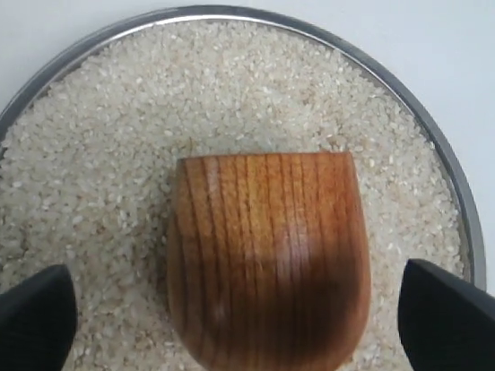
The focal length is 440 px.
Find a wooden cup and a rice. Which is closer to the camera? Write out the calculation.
Wooden cup: at (267, 260), depth ≈ 12.9 cm
Rice: at (124, 134), depth ≈ 19.5 cm
Compare the depths: 12.9 < 19.5
Answer: wooden cup
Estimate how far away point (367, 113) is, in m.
0.22
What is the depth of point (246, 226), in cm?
13.1
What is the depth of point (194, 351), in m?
0.14
